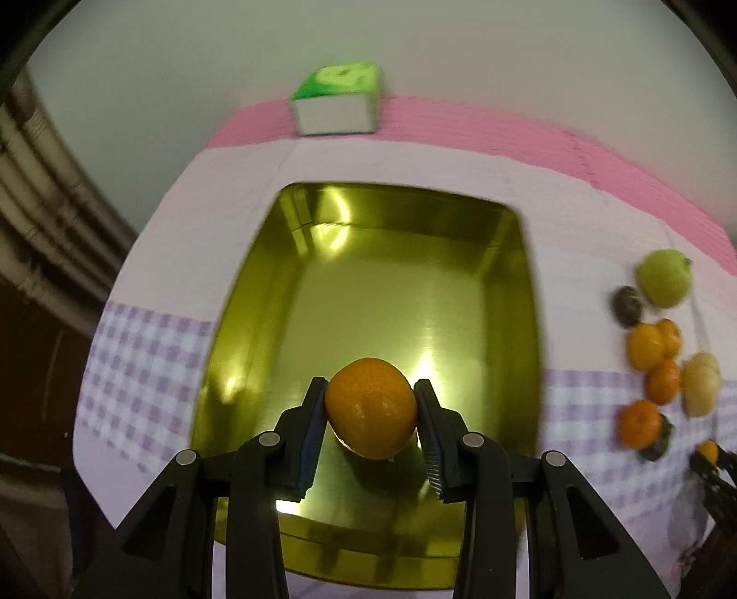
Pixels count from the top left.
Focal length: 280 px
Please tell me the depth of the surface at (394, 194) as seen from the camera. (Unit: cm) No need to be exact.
18 cm.
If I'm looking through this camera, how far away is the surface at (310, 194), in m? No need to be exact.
0.20 m.
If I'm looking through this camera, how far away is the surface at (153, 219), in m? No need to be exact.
0.26 m.
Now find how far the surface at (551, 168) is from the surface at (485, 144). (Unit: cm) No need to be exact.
9 cm.
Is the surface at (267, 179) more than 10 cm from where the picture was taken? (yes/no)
Yes.
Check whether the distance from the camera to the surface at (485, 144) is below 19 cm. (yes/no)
No.
